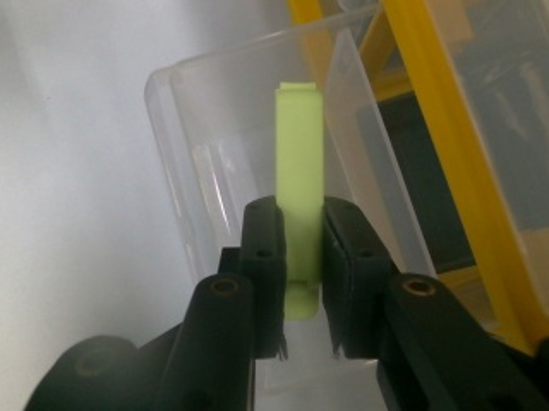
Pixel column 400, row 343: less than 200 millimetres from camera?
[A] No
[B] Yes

[B]

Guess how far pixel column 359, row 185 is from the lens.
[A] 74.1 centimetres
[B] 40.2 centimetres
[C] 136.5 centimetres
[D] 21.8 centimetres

[D]

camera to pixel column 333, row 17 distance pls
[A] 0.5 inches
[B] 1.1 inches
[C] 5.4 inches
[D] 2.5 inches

[C]

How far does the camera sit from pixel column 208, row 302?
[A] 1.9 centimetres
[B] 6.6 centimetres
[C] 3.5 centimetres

[B]

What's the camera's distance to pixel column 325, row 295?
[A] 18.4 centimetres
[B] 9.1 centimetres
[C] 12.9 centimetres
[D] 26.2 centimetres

[B]

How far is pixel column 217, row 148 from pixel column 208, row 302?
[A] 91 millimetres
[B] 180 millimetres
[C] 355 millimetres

[B]

